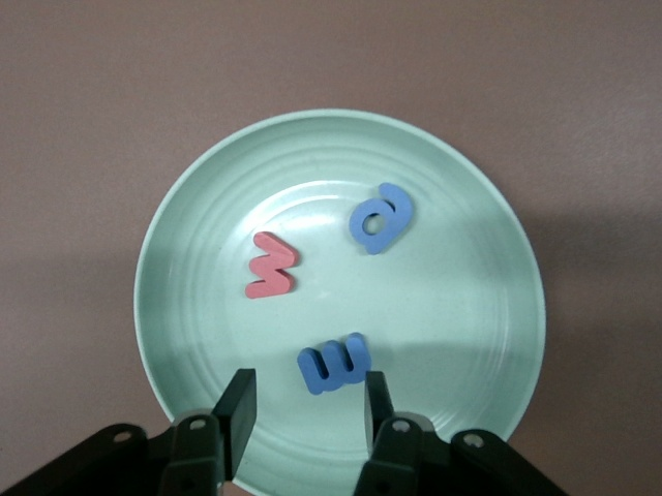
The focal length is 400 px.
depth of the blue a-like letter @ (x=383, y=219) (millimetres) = 201
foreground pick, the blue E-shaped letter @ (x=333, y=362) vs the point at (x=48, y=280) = blue E-shaped letter @ (x=333, y=362)
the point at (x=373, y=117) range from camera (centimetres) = 17.7
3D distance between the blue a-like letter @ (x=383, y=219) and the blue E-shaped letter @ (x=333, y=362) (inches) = 3.1
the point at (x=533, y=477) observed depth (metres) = 0.094
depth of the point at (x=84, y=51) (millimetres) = 227
